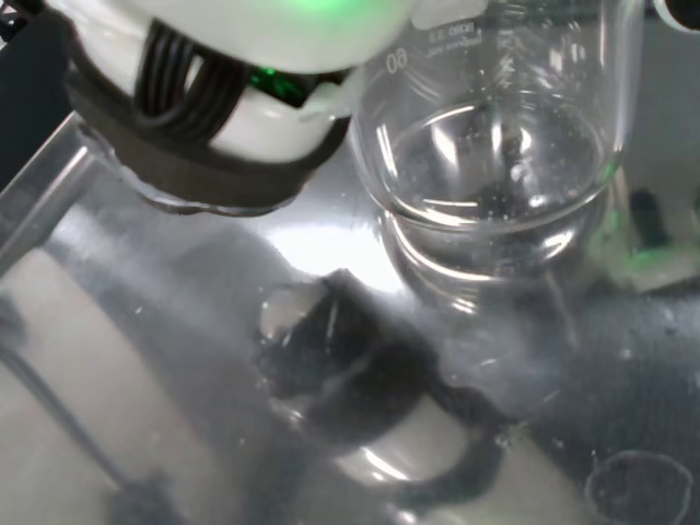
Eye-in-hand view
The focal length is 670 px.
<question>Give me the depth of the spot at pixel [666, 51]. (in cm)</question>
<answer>25.1 centimeters</answer>
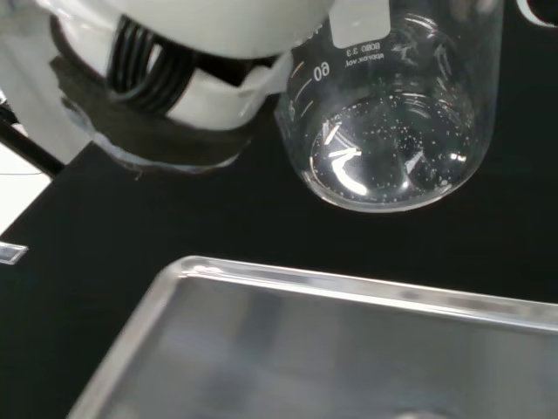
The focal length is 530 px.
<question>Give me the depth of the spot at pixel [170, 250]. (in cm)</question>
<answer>37.9 centimeters</answer>
